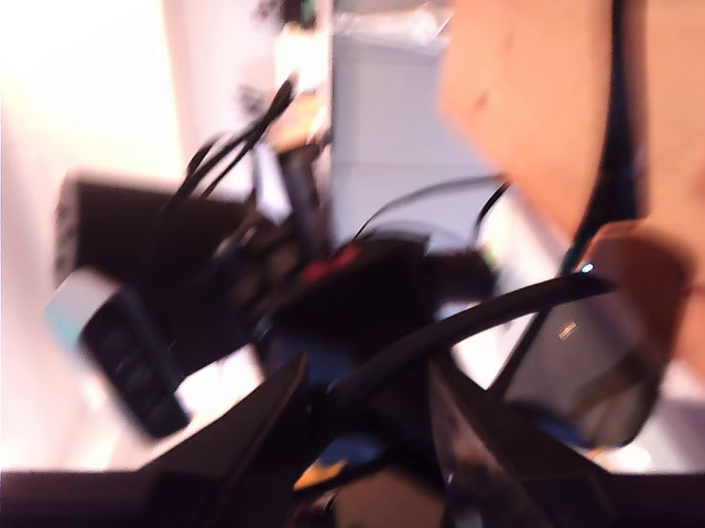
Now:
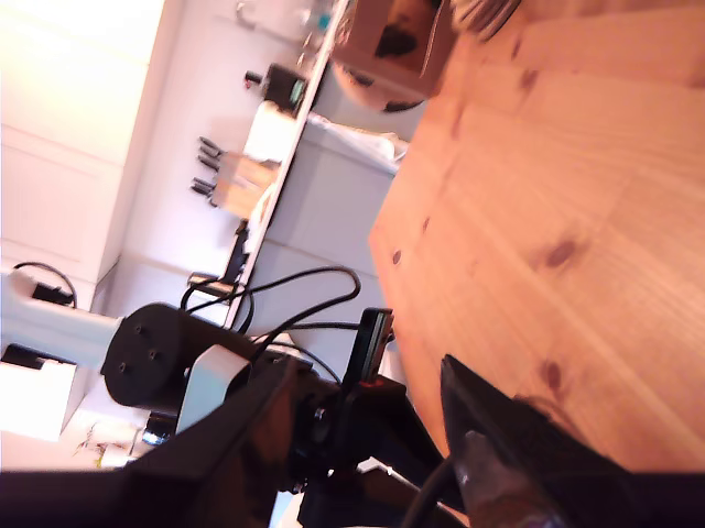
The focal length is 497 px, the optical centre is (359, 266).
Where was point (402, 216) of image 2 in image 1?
[475, 53]
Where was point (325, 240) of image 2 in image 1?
[391, 147]
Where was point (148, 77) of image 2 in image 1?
[168, 43]
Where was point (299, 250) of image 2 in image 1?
[367, 164]
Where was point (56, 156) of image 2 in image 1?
[118, 153]
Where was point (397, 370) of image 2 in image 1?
[524, 212]
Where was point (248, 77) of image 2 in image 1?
[262, 5]
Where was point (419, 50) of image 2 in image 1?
out of view
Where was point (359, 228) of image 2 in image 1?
[422, 122]
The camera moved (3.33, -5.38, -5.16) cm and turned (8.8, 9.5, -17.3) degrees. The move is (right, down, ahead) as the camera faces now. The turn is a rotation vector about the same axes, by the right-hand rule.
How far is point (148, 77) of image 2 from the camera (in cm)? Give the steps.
Same point in image 1: (168, 43)
Lens distortion: small
Corrected for the turn = (168, 43) rotated by (-8.8, -9.5, 17.3) degrees = (150, 59)
Disparity in y = 59 − 77 = -18 px
Pixels from centre = 59 − 266 = -207 px
Depth = (focal length × move down − pixels from centre × move ahead) ÷ disparity = (497 × (-5.38) − (-207) × (-5.16)) ÷ (-18) = (-2673.86 − 1068.12) ÷ (-18) = -3741.98 ÷ (-18) = 207.9 cm
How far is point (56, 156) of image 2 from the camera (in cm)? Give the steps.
Same point in image 1: (118, 153)
Lens distortion: small
Corrected for the turn = (118, 153) rotated by (-8.8, -9.5, 17.3) degrees = (56, 141)
Disparity in y = 141 − 156 = -15 px
Pixels from centre = 141 − 266 = -125 px
Depth = (focal length × move down − pixels from centre × move ahead) ÷ disparity = (497 × (-5.38) − (-125) × (-5.16)) ÷ (-15) = (-2673.86 − 645) ÷ (-15) = -3318.86 ÷ (-15) = 221.3 cm
